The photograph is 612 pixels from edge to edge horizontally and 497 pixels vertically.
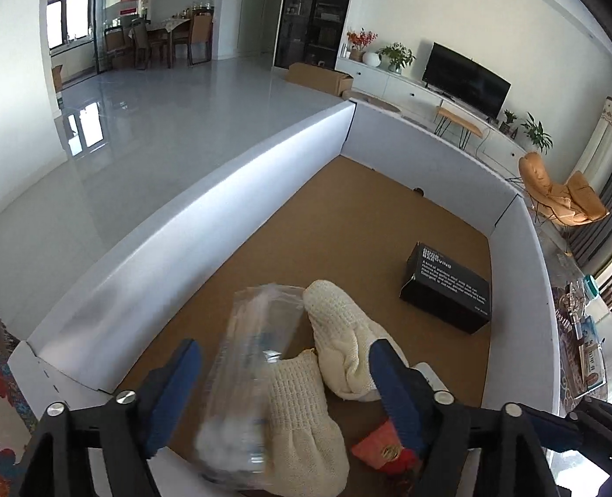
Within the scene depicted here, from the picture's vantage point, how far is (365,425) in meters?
0.158

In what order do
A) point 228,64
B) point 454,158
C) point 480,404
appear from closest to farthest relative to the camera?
1. point 480,404
2. point 454,158
3. point 228,64

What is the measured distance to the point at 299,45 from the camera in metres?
2.587

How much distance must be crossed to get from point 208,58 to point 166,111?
2.256m

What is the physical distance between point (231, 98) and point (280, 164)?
95.81 inches

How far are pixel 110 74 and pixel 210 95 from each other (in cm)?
262.2

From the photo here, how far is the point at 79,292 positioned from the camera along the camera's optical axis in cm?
10.6

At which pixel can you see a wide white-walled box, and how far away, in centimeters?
(210, 214), 18.3 centimeters

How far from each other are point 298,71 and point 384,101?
96.6 cm

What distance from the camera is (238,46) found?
3382 millimetres

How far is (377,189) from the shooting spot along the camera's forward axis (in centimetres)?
36.5

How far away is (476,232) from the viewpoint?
0.361 meters

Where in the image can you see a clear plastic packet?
(245,376)

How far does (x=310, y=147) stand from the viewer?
0.291 m

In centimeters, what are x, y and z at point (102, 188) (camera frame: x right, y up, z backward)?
(-115.9, 38.4, -121.0)

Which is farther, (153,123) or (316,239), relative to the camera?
(153,123)

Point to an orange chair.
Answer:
(560, 192)

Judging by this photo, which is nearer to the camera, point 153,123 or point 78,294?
point 78,294

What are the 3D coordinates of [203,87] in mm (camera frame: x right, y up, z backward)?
(-1033, 1751, -2353)

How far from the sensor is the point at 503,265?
289mm
